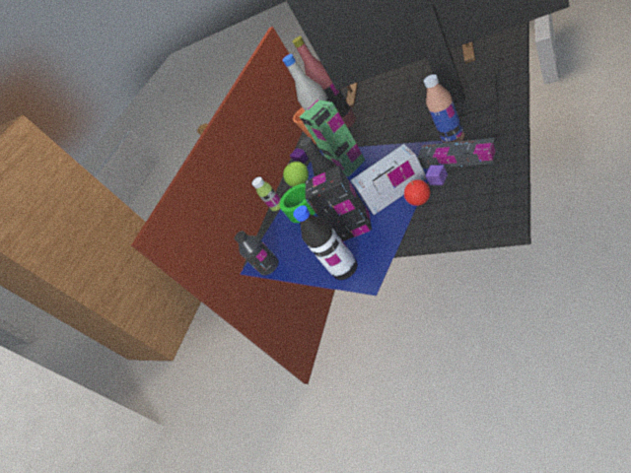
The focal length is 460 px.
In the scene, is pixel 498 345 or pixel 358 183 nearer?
pixel 358 183

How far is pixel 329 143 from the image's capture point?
1202 millimetres

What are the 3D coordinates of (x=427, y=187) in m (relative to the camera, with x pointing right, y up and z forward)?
(0.256, 0.112, 1.031)

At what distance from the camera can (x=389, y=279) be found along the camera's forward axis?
79.16 inches

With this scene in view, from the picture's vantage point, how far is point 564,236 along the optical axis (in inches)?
66.93

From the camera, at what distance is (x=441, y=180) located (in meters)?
1.056

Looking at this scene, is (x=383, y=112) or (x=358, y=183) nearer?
(x=358, y=183)

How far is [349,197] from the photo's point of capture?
1.020 metres

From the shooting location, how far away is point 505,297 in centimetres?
166.9

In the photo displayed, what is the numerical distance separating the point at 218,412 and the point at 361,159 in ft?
4.450

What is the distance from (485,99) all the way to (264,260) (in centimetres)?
71.0

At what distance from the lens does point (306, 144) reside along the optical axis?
1032 mm

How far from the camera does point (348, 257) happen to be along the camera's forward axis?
1.009m

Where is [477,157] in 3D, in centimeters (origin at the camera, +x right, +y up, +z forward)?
(37.3, 18.3, 102.8)

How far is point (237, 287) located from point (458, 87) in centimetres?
95.9

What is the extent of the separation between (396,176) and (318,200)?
20.2 centimetres

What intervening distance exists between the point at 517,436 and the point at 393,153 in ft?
3.126

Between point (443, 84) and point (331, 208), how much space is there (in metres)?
0.479

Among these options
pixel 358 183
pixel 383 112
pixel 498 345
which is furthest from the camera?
pixel 498 345

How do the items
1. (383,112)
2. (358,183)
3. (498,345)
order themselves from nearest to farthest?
(358,183) → (383,112) → (498,345)

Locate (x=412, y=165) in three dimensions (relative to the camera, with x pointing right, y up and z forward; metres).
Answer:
(0.231, 0.170, 1.072)

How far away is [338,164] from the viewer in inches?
49.50
